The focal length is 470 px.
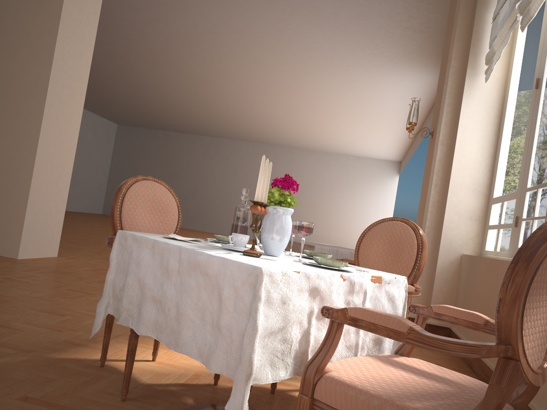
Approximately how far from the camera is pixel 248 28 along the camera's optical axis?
26.3 ft

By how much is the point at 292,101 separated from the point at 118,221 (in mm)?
10510

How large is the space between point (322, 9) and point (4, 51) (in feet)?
13.9

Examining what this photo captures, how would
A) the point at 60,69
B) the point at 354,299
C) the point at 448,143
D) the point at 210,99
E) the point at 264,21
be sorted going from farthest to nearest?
the point at 210,99 → the point at 264,21 → the point at 60,69 → the point at 448,143 → the point at 354,299

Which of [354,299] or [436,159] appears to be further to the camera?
[436,159]

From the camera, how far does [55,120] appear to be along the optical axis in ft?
17.0

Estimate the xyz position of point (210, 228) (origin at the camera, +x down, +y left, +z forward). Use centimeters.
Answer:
(75, 263, 1981)

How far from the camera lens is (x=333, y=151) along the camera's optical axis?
1869 centimetres

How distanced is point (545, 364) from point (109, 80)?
540 inches

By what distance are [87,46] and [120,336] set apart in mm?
4018

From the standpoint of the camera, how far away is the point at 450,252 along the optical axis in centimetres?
422

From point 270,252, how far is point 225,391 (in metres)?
0.86

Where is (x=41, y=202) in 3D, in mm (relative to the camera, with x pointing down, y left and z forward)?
(-89, 2522, 5158)

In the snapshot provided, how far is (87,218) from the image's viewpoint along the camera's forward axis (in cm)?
1516

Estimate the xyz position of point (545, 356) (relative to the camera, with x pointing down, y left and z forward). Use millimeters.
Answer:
(360, -673, 1172)

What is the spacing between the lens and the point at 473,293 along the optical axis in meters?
3.63

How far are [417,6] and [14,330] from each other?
6.12 metres

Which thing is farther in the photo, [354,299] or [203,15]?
[203,15]

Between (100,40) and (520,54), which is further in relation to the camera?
(100,40)

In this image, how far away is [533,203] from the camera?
311 cm

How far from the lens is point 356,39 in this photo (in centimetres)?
777

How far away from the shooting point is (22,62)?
5.04 m

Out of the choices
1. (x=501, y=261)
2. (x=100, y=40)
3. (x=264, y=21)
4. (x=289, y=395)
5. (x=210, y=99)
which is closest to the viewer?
(x=289, y=395)
